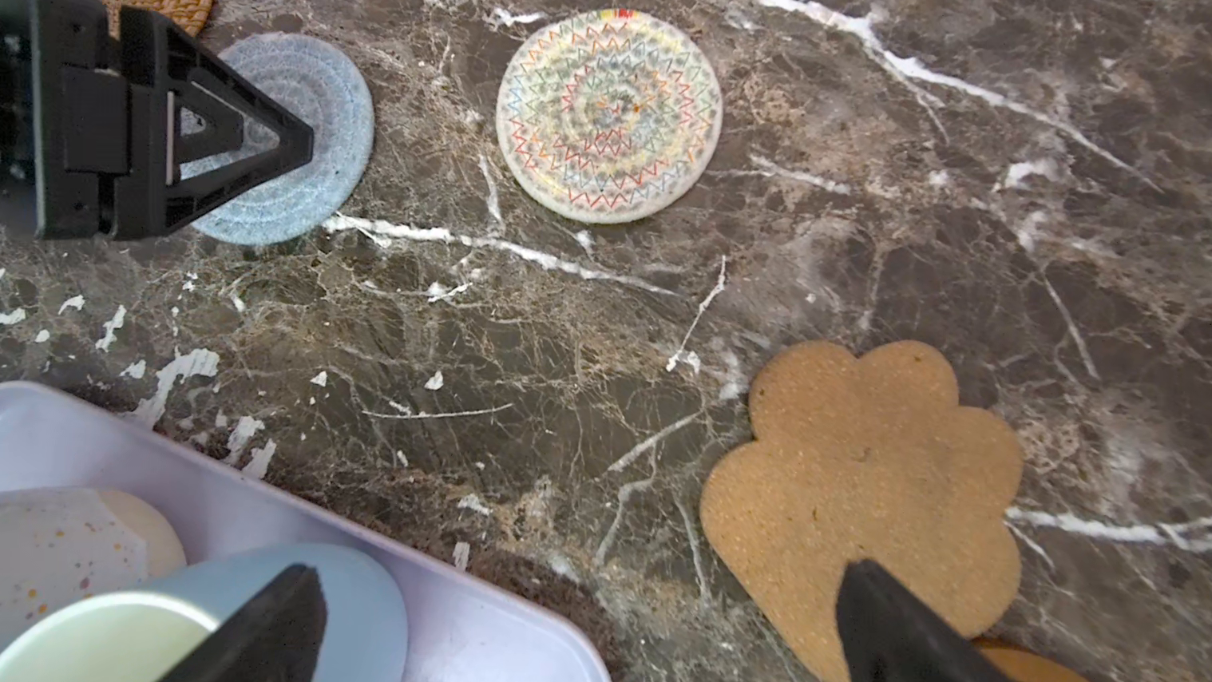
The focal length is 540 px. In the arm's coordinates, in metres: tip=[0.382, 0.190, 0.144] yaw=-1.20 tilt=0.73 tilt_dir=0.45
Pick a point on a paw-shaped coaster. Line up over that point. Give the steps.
Paw-shaped coaster: at (858, 479)
Spot straight below the gripper: (591, 502)
Offset right in the image ≈ 0.107 m
Offset up in the image ≈ 0.008 m
Image right, in the arm's axes = (cos(yaw), sin(yaw)) = (cos(-1.20), sin(-1.20)) = (0.362, -0.932)
Image up, in the arm's axes = (-sin(yaw), cos(yaw)) = (0.932, 0.362)
Move = offset right × image right + offset up × image up = 0.107 × (0.362, -0.932) + 0.008 × (0.932, 0.362) = (0.046, -0.097) m
Target = tip + move = (0.382, 0.190) + (0.046, -0.097) = (0.428, 0.093) m
Distance to move = √(0.046² + (-0.097)²) = 0.107 m
Lined up before the move (within 0.02 m)? 0.107 ≥ 0.02, so no
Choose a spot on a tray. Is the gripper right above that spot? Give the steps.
Tray: at (503, 663)
Spot straight below the gripper: (591, 502)
Offset right in the image ≈ -0.034 m
Offset up in the image ≈ -0.055 m
Image right, in the arm's axes = (cos(yaw), sin(yaw)) = (cos(-1.20), sin(-1.20)) = (0.362, -0.932)
Image up, in the arm's axes = (-sin(yaw), cos(yaw)) = (0.932, 0.362)
Move = offset right × image right + offset up × image up = -0.034 × (0.362, -0.932) + (-0.055) × (0.932, 0.362) = (-0.064, 0.012) m
Target = tip + move = (0.382, 0.190) + (-0.064, 0.012) = (0.318, 0.202) m
Distance to move = √((-0.064)² + 0.012²) = 0.065 m
Lined up (within 0.02 m)? 0.065 ≥ 0.02, so no
